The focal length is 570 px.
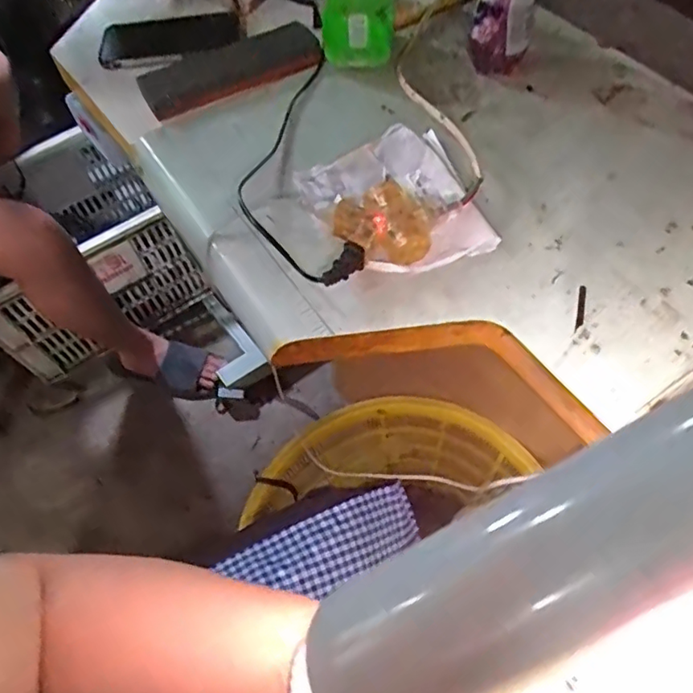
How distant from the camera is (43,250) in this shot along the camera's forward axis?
1.07 metres

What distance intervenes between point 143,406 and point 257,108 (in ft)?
3.57

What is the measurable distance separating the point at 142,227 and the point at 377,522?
2.965ft

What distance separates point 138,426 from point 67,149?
2.342 feet

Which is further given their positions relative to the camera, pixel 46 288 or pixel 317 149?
pixel 46 288

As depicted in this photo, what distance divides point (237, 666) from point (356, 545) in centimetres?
28.1

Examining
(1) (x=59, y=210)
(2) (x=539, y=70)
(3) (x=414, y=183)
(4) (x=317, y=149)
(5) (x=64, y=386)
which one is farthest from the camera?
(1) (x=59, y=210)

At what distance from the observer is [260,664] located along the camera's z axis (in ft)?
0.91

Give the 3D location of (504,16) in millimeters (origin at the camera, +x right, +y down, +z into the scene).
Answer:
(159, -332, 573)

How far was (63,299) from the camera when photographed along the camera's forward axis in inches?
48.05

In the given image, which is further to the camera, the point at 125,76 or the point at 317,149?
the point at 125,76

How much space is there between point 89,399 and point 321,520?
1096 millimetres

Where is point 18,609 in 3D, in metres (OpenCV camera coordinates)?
(-0.167, 0.134, 0.289)

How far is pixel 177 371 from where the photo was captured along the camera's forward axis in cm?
148.5

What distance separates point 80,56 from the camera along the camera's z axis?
2.305 ft

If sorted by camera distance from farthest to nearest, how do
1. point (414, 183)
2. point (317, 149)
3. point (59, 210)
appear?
point (59, 210), point (317, 149), point (414, 183)

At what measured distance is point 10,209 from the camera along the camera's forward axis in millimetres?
927

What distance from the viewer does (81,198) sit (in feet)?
5.04

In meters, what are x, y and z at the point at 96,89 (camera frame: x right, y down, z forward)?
(-0.312, -0.320, 0.708)

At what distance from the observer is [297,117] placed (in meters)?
0.59

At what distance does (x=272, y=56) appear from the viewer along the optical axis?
0.65m

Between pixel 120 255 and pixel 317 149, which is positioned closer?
pixel 317 149

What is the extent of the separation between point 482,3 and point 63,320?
107.1cm
